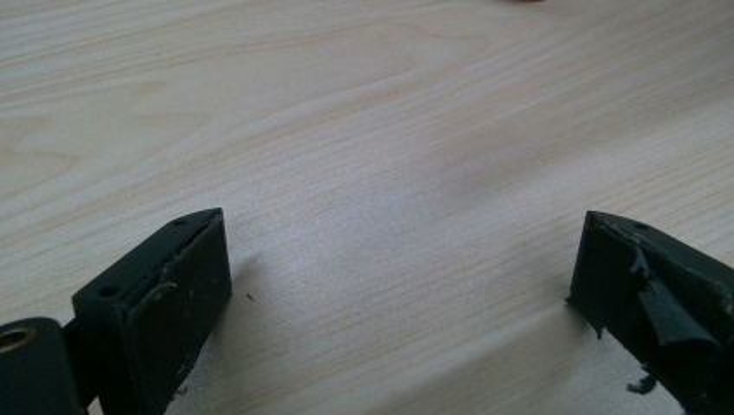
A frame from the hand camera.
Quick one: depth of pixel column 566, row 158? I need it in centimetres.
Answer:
11.6 centimetres.
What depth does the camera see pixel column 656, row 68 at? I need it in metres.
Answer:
0.133 metres.
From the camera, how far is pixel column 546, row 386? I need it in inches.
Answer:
3.5 inches.
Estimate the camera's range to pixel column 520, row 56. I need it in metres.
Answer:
0.136 metres.
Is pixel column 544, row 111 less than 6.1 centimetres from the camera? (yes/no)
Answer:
No.
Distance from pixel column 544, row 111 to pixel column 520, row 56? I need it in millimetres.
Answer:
26 millimetres.
